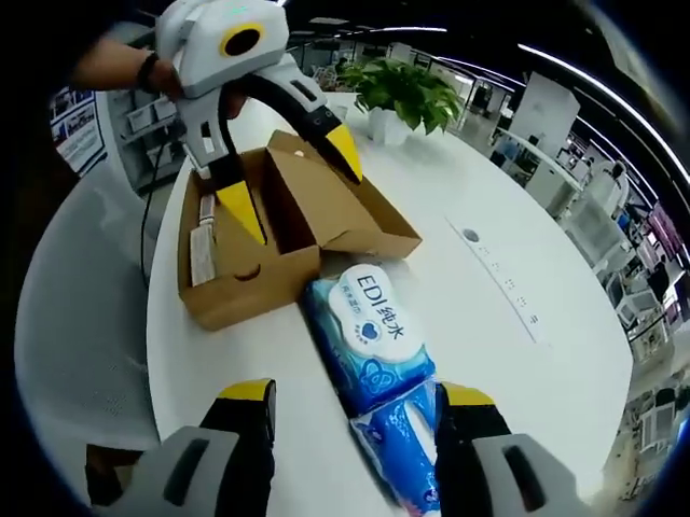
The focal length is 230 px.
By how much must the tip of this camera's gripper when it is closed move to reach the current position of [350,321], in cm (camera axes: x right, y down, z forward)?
(-1.5, -1.6, 7.7)

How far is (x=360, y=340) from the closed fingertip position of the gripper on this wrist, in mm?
67

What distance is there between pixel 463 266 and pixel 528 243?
0.947 ft

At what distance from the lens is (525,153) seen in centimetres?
275.6

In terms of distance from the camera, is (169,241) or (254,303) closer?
(254,303)

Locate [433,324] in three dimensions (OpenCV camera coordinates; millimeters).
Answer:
(108, 63, 292)

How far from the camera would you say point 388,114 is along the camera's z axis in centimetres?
54.5

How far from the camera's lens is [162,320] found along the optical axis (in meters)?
0.23

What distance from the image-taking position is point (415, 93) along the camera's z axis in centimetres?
45.9

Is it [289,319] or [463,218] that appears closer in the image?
[289,319]

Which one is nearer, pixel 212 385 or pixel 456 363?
pixel 212 385

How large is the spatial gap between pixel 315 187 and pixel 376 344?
26.2 cm

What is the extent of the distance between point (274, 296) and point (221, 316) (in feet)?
0.22

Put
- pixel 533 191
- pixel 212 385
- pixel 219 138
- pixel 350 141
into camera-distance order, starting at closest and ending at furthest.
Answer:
pixel 219 138, pixel 350 141, pixel 212 385, pixel 533 191

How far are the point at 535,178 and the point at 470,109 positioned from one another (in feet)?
13.60

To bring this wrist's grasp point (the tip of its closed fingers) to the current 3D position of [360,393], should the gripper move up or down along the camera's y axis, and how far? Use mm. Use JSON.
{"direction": "down", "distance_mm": 49}

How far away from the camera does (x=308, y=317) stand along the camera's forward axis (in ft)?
0.88

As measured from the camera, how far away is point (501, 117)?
3520 millimetres

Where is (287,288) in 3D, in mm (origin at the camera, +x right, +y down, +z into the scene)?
(-76, 11, 249)

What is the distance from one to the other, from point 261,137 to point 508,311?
2.676ft

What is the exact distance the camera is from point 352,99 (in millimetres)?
1141

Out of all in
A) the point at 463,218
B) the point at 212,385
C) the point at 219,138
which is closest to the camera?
the point at 219,138

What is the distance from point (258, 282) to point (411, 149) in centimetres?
69.0

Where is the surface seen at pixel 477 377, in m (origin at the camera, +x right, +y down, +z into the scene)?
(0.163, 0.133, 0.252)

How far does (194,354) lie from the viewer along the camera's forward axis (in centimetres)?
21.8

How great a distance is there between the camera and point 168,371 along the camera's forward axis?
19.6 cm

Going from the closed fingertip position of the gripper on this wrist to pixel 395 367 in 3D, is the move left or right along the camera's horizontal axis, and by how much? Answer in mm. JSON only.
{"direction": "right", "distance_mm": 25}
